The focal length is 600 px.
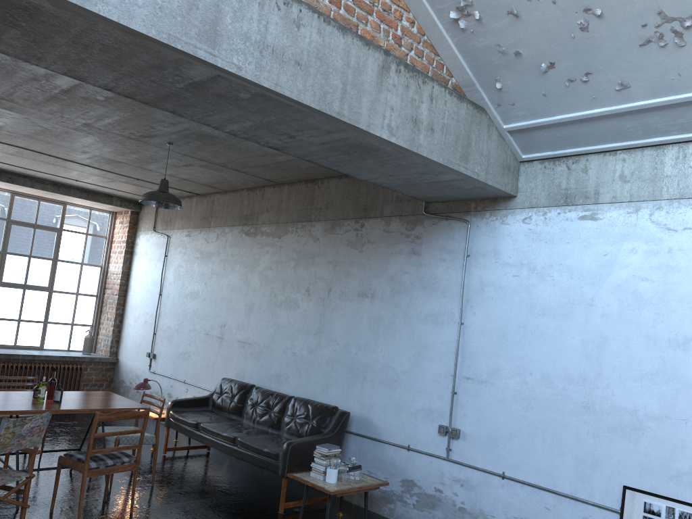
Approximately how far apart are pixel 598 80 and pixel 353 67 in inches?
77.9

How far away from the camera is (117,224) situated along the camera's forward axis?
12148mm

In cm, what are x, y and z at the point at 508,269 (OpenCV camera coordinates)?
(158, 10, 582)

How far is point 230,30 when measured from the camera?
356 centimetres

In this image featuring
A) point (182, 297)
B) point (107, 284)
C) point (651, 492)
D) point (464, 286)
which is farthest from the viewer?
point (107, 284)

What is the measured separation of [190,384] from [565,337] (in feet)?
20.4

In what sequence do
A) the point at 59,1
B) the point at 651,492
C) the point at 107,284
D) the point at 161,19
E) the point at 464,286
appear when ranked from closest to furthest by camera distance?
the point at 59,1
the point at 161,19
the point at 651,492
the point at 464,286
the point at 107,284

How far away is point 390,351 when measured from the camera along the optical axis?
6.72m

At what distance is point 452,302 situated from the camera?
6.23 meters

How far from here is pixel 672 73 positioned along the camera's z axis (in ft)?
14.4

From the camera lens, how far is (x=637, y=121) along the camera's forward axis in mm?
4898

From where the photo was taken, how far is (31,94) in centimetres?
593

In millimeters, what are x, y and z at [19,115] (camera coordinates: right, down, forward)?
(-3644, -1612, 6697)

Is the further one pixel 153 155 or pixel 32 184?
pixel 32 184

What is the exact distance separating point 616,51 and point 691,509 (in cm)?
343

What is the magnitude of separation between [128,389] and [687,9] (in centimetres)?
1028

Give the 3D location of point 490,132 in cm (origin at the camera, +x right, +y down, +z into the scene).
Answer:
(134, -117, 554)

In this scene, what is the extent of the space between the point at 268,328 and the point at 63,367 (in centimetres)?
472

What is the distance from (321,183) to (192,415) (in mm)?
3474

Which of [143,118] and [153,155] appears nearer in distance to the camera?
[143,118]

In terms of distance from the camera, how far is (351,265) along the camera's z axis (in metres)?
7.37

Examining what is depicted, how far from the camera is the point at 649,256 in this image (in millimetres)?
4909
